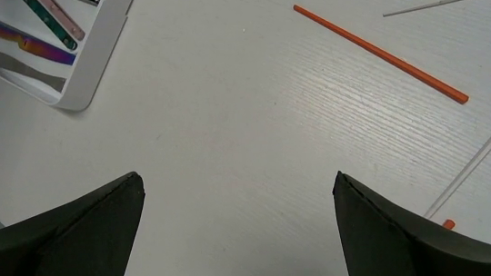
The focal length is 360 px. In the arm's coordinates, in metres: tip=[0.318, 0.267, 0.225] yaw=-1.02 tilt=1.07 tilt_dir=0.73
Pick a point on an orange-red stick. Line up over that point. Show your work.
Orange-red stick: at (429, 80)
Spot straight below the gripper: (314, 192)
Error right in the picture ~ 0.107 m
Error up in the picture ~ 0.100 m
Picture right, in the arm's axes = (cos(yaw), sin(yaw)) = (cos(-1.02), sin(-1.02)) = (0.523, -0.852)
Picture up, in the arm's axes = (-sin(yaw), cos(yaw)) = (0.852, 0.523)
Move = error right * picture right + error up * picture up = 0.107 * (0.523, -0.852) + 0.100 * (0.852, 0.523) = (0.141, -0.039) m
Goal = tip + move = (0.318, 0.267) + (0.141, -0.039) = (0.459, 0.228) m
Distance to move = sqrt(0.141**2 + (-0.039)**2) = 0.146 m
Lined up before moving (within 0.02 m)? 0.146 >= 0.02, so no
